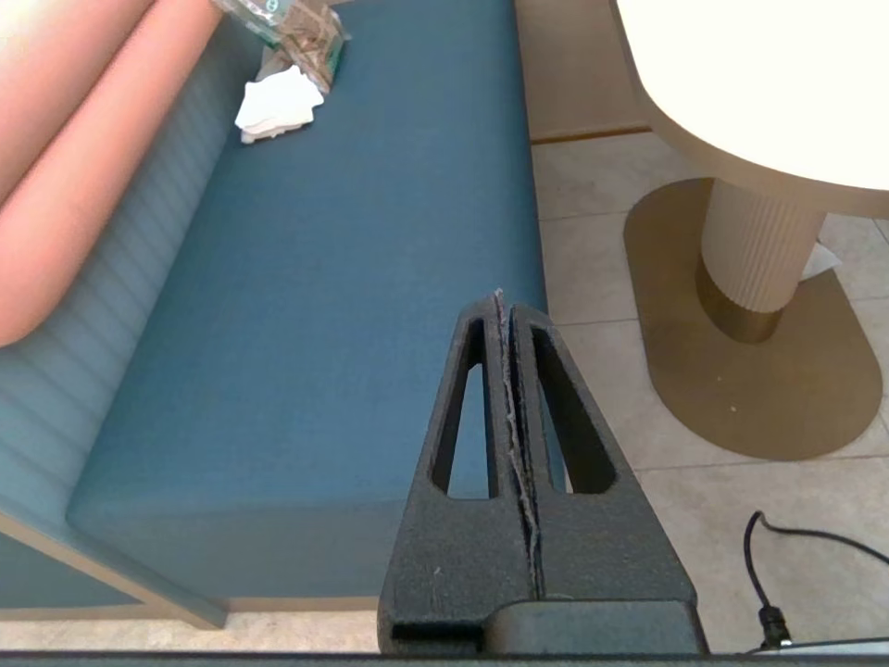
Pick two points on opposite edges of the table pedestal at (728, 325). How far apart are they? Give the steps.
Actual span ≈ 41.3 cm
Opposite edges: (646, 355), (839, 286)
Apparent span = sqrt((839 - 646)^2 + (355 - 286)^2) = 205 px
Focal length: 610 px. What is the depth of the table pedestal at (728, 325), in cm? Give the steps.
Depth = focal length * actual span / apparent span = 610 * 41.3 / 205 = 122.9 cm
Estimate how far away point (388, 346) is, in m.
0.690
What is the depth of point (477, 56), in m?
1.045
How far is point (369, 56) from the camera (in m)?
1.121
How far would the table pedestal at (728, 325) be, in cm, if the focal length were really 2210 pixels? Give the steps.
Depth = focal length * actual span / apparent span = 2210 * 41.3 / 205 = 445.2 cm
